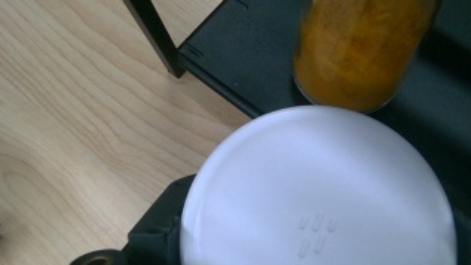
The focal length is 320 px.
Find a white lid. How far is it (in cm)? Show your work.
Pixel: (320, 253)
Edge pixels: (182, 227), (452, 227)
Span in the image = 452 − 182 = 270 px
True span ≈ 4.9 cm
Depth = focal length × true span / span in the image = 320 × 4.9 / 270 = 5.8 cm
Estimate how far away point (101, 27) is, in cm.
23.2
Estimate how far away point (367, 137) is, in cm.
6.1
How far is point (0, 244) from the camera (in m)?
0.20
